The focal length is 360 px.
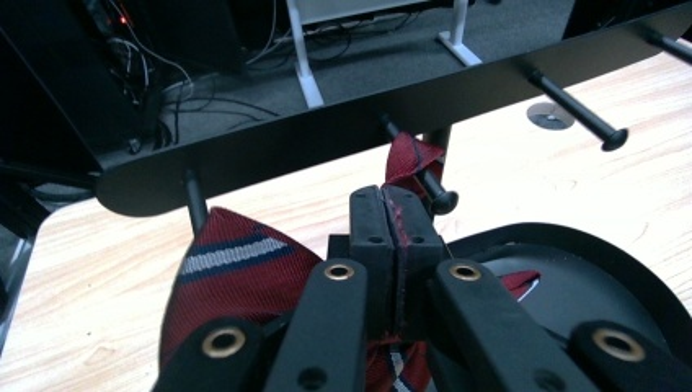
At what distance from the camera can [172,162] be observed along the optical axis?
103 mm

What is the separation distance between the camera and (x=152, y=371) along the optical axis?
10.08 inches

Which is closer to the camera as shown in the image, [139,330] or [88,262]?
[139,330]

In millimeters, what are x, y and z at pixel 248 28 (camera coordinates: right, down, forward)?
(-483, -832, 1747)

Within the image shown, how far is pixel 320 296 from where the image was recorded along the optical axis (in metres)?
0.064

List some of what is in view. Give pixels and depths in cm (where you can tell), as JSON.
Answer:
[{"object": "black peg rack", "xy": [327, 138], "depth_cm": 11.9}, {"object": "red striped tie", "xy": [237, 270]}, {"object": "dark oval tray", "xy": [589, 278], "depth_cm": 26.9}]

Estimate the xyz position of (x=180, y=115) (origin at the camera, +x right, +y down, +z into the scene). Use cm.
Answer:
(-74.0, -36.2, 157.2)

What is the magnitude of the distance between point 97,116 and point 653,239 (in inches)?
60.77

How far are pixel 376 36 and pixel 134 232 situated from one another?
5.941 ft

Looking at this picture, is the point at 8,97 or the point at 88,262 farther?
the point at 8,97

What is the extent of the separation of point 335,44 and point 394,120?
190.2cm

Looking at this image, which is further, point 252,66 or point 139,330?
point 252,66

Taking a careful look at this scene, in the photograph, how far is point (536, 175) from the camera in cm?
34.1

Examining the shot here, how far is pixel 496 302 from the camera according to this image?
0.202 ft

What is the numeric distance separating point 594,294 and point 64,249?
0.459m

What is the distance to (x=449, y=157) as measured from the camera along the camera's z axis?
366mm

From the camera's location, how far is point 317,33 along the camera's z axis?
1.950 meters

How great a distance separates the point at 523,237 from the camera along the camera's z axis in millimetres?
284
